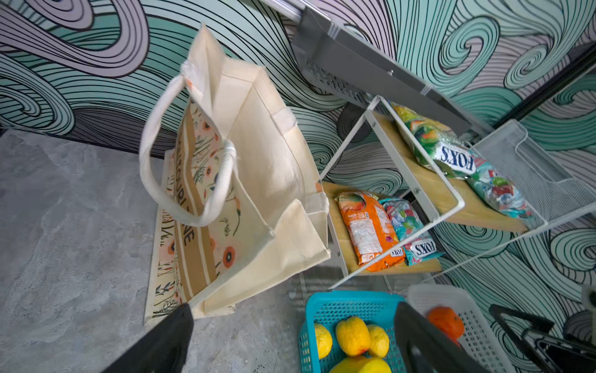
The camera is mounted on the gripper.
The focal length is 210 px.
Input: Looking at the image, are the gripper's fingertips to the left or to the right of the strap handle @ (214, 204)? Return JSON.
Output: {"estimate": "right"}
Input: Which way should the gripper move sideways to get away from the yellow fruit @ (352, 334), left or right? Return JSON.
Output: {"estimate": "left"}
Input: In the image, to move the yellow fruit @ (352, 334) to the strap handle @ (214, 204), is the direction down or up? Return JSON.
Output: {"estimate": "up"}
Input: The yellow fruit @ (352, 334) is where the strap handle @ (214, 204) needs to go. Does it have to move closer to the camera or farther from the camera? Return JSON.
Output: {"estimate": "farther"}
